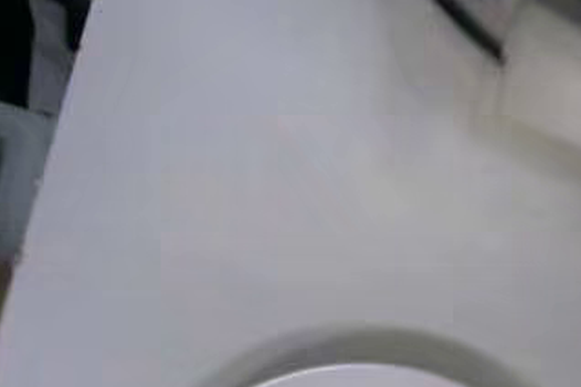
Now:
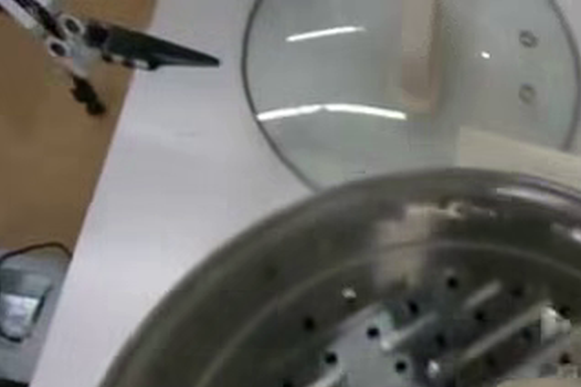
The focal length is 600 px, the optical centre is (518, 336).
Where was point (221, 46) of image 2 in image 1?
out of view
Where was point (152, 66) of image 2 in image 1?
out of view
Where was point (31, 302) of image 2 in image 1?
out of view
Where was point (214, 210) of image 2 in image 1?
out of view
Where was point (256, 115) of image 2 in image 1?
out of view
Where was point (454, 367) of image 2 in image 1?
out of view
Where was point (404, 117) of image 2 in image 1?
out of view
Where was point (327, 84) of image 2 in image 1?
out of view
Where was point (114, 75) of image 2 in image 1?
out of view
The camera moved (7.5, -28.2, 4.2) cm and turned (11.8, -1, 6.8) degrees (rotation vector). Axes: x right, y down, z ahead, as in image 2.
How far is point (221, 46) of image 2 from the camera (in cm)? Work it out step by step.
Match in image 1: out of view, so can't triangulate
Depth: about 49.1 cm
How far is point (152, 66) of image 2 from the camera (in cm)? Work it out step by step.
Match in image 1: out of view, so can't triangulate
Depth: about 46.0 cm
